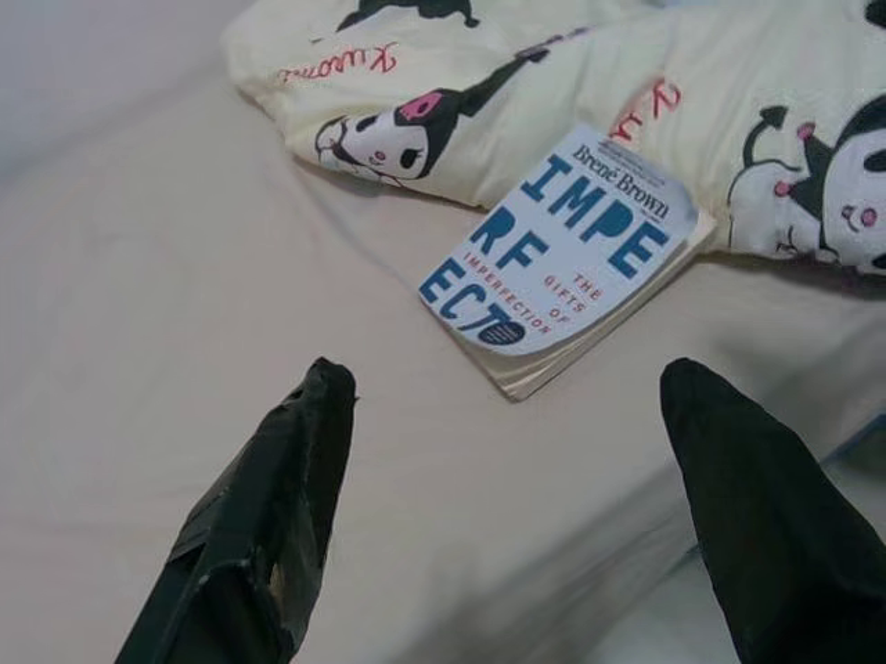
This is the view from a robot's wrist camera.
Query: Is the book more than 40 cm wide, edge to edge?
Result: no
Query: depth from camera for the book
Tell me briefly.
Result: 42.4 cm, roughly.
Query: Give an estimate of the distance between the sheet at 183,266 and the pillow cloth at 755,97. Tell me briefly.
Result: Around 53.0 cm, point to point.
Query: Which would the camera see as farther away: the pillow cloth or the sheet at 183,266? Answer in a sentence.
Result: The sheet is the more distant one.
